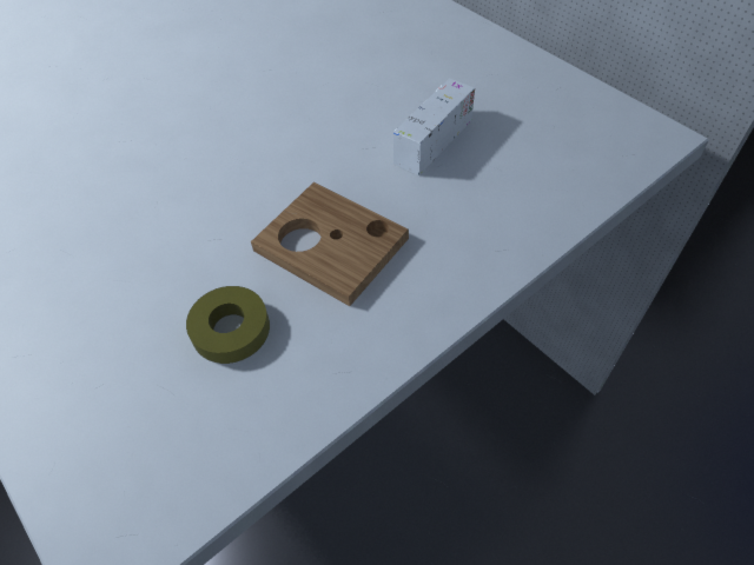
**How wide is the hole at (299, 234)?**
0.04 m

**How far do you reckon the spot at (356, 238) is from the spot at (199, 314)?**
0.17 m

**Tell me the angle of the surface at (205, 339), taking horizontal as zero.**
0°

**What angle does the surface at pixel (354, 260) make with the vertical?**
90°

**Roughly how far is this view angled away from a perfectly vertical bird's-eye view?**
37°

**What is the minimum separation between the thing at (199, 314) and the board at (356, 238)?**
0.05 m

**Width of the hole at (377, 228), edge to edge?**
0.02 m

